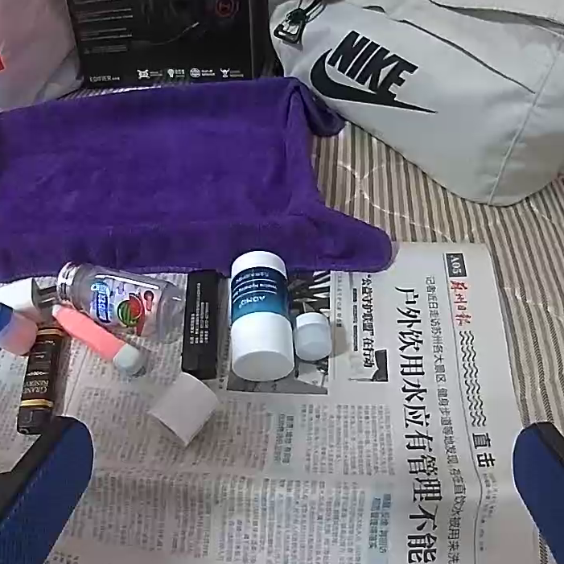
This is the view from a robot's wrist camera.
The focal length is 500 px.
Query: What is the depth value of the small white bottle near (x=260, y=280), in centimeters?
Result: Around 29.8cm.
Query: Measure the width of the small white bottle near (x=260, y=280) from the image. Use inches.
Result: 1.3in or so.
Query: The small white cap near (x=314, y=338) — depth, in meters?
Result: 0.294m, roughly.
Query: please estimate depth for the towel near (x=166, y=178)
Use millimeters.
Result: Around 410mm.
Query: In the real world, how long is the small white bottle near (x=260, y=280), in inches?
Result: Probably 3.2in.
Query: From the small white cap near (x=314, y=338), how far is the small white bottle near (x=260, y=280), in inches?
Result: ~1.9in
